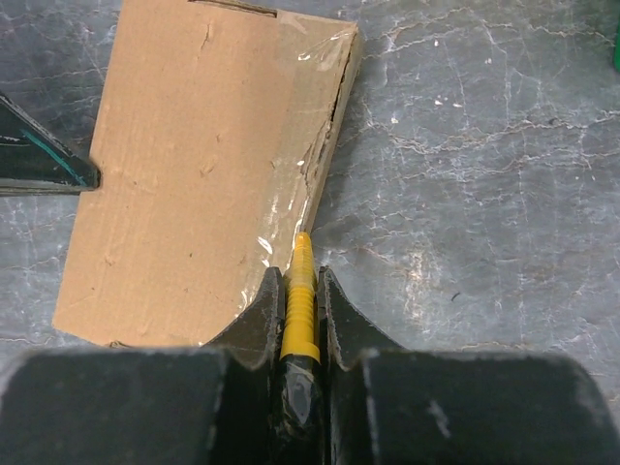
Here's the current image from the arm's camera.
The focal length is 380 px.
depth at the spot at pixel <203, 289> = 20 centimeters
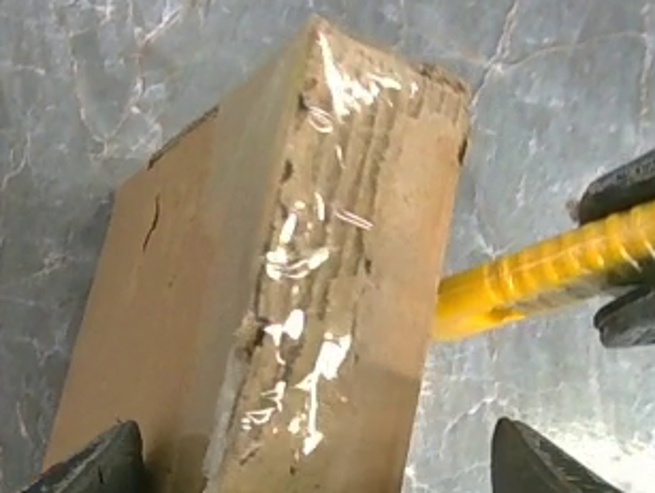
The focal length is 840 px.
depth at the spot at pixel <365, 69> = 14 centimeters
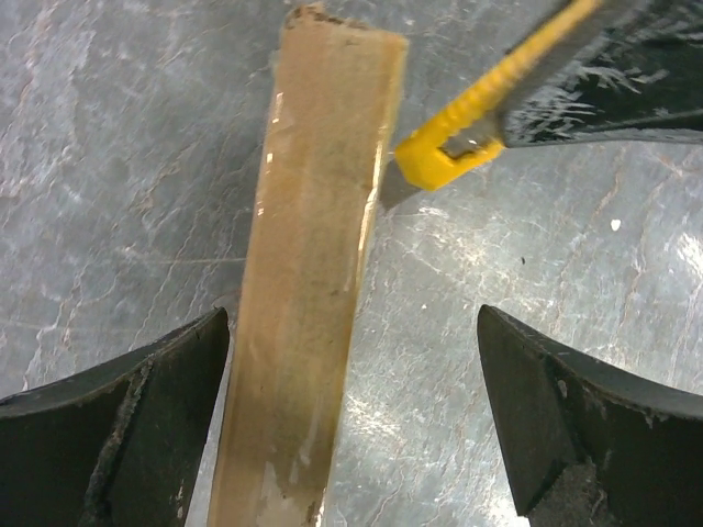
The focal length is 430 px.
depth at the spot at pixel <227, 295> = 24 centimeters
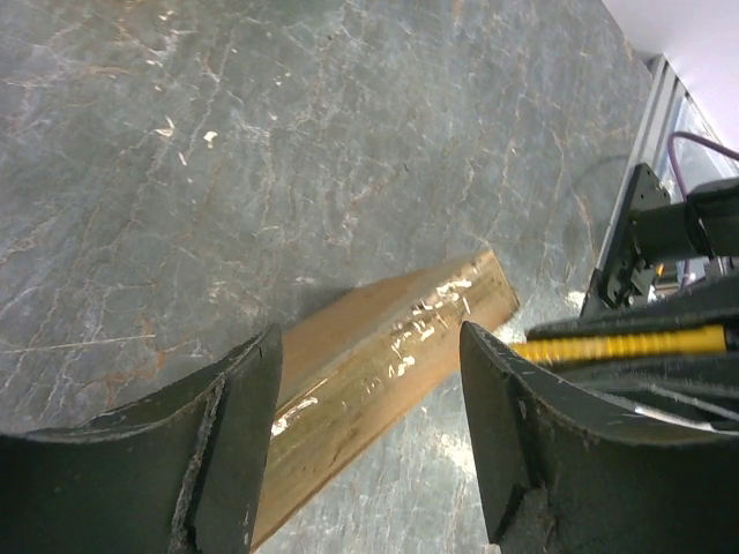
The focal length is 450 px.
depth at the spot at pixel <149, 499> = 6 centimeters
